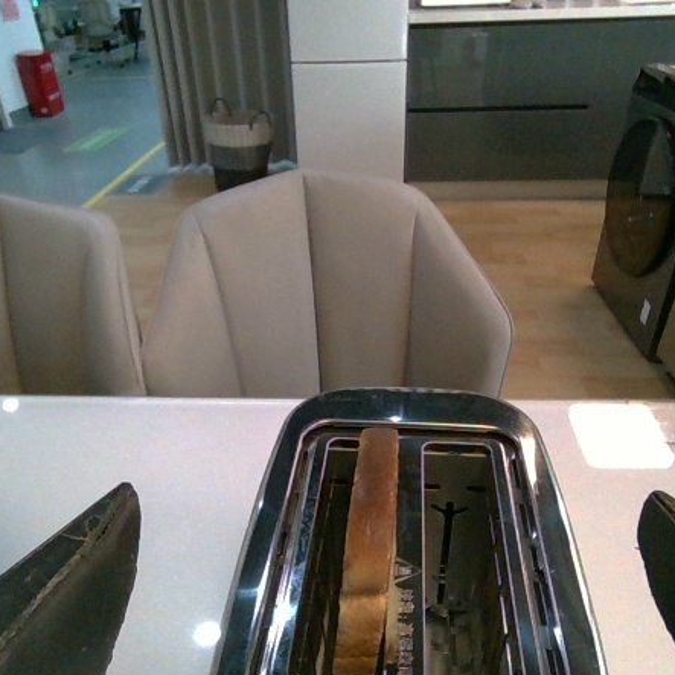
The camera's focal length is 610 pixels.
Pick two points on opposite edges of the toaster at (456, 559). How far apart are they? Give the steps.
Real size ≈ 15.3 cm
Opposite edges: (239, 559), (578, 559)
Apparent size = 578 - 239 = 339 px
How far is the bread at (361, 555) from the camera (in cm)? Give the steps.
Real size ≈ 1.9 cm
Opposite edges: (344, 554), (393, 559)
Apparent size = √((393 - 344)² + (559 - 554)²) = 49 px
Distance from the camera = focal length · real size / apparent size = 610 · 1.9 / 49 = 23.7 cm
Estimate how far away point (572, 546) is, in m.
0.278
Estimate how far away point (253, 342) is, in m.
0.864
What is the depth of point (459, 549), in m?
0.386
